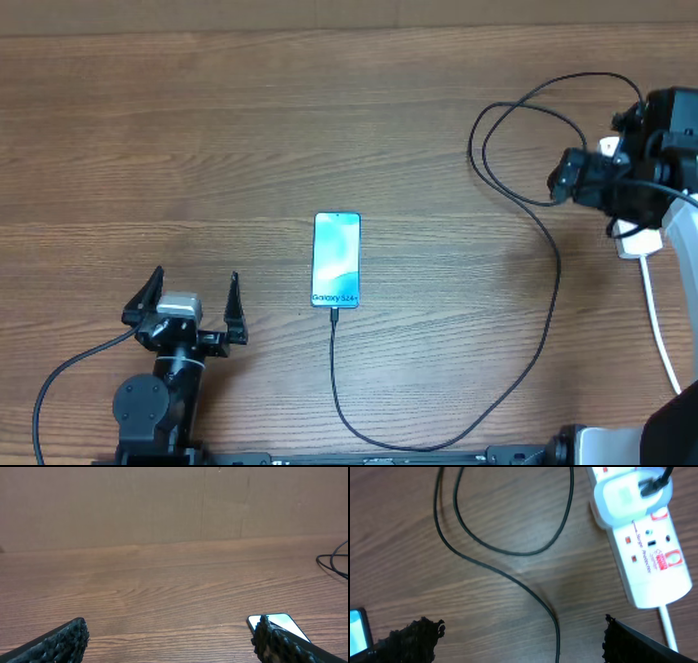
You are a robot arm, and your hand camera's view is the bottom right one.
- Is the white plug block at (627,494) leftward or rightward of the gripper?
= right
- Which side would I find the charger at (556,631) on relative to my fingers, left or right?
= right
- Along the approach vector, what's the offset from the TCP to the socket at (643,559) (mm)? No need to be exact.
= 111
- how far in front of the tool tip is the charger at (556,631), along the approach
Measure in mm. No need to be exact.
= 111
